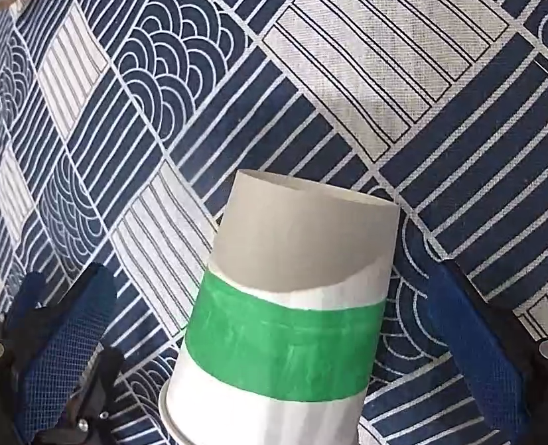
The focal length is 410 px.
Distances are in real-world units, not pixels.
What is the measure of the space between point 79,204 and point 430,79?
0.736 feet

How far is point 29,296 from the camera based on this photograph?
25.7 cm

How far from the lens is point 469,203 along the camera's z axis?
0.130 m

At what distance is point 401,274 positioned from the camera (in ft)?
0.483

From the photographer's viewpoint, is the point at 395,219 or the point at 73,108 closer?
the point at 395,219

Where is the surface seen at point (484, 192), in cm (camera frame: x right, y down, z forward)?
(7.2, -0.8, 12.6)

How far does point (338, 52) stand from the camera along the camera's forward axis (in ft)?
0.474

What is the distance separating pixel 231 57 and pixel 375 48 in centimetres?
6.7

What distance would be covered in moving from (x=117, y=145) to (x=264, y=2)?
0.389 ft

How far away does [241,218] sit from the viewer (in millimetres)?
118

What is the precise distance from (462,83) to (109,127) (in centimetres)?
19.0

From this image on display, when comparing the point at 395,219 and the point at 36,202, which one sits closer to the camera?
the point at 395,219

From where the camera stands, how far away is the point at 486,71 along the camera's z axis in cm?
11.8

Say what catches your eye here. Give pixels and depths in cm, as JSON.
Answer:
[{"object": "cup", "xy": [288, 329], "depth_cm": 11.2}]

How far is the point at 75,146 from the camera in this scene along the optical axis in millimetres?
246

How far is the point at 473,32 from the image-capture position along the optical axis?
117 millimetres

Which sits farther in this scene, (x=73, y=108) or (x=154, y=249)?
(x=73, y=108)

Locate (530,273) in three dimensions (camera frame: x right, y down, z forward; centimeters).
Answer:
(8.8, 2.1, 12.1)
